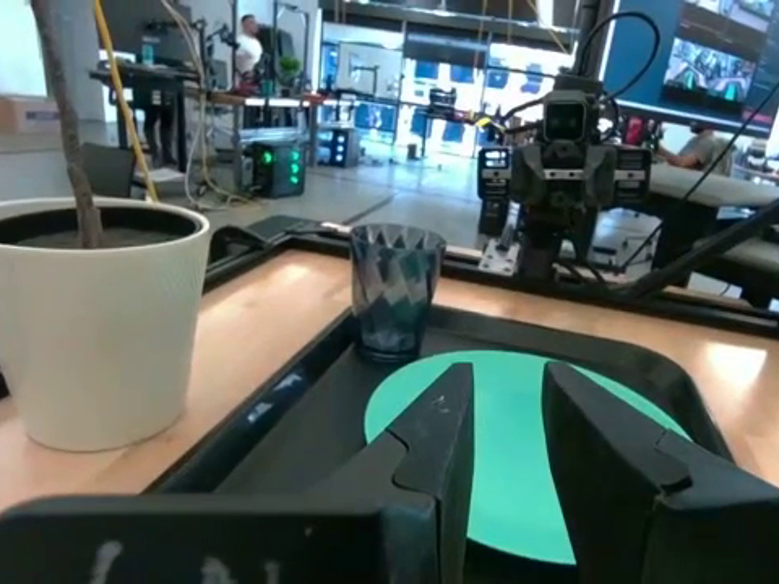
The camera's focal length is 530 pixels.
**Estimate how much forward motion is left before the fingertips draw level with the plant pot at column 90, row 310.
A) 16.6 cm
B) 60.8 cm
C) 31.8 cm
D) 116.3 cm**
A) 16.6 cm

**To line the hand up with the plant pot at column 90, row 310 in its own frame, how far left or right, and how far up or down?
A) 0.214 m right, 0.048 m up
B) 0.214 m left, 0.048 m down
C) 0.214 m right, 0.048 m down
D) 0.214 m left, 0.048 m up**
B) 0.214 m left, 0.048 m down

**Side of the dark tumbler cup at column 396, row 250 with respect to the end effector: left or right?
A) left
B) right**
A) left

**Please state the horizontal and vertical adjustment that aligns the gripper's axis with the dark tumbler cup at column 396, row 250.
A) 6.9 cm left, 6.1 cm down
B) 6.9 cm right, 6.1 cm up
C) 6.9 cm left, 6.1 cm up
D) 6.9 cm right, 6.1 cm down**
A) 6.9 cm left, 6.1 cm down

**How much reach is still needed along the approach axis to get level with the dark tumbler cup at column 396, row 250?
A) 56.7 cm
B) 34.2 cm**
B) 34.2 cm

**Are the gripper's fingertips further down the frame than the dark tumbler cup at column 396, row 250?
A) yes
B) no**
A) yes

